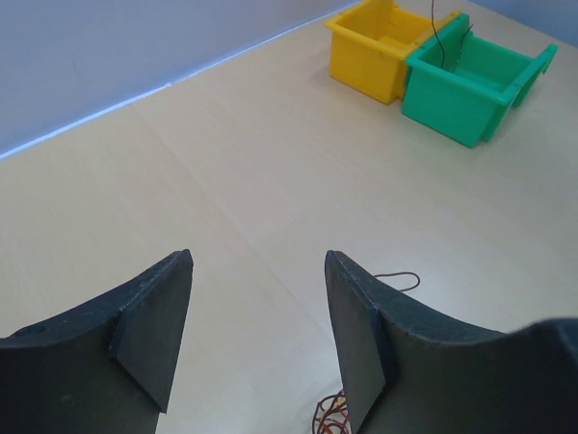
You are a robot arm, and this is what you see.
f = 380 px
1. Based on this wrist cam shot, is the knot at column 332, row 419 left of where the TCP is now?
No.
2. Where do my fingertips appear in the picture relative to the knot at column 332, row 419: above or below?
Above.
